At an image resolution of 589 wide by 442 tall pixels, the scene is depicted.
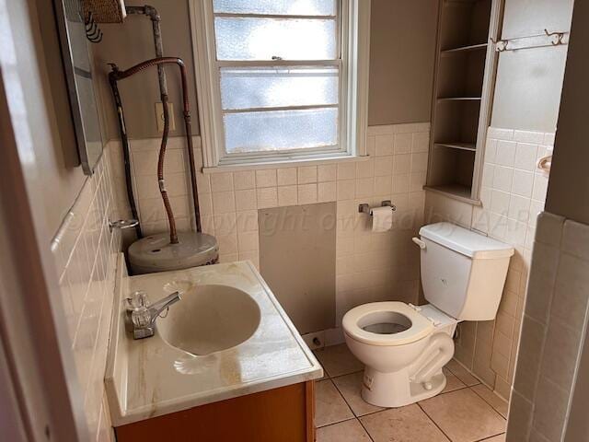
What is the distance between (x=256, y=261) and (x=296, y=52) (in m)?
1.13

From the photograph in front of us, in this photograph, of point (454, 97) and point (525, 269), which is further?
point (454, 97)

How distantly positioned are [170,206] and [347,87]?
1.14m

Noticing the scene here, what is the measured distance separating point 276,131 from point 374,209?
0.71 m

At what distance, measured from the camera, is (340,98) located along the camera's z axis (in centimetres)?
243

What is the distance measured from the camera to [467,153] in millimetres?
2586

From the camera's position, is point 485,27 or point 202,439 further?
point 485,27

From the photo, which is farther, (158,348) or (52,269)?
(158,348)

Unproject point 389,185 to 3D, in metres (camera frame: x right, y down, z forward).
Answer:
(0.55, -0.21, 2.55)

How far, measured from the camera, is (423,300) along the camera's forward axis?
2805 millimetres

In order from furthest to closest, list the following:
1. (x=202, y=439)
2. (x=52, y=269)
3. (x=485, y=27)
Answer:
(x=485, y=27) > (x=202, y=439) > (x=52, y=269)

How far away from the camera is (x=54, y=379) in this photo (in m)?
0.43

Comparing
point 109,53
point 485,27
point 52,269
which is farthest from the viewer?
point 485,27

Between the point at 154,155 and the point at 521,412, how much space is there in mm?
1822

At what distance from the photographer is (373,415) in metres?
2.17

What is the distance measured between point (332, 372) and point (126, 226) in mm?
1554

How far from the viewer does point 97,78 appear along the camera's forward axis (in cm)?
176

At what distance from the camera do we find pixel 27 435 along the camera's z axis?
1.31 feet

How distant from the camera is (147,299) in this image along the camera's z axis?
5.17ft

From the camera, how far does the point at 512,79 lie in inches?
79.1

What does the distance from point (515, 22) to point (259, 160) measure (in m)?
1.36

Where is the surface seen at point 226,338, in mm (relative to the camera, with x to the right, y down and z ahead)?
(-254, 441, 1650)

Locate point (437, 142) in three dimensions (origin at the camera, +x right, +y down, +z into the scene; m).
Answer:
(0.84, -0.46, 2.56)
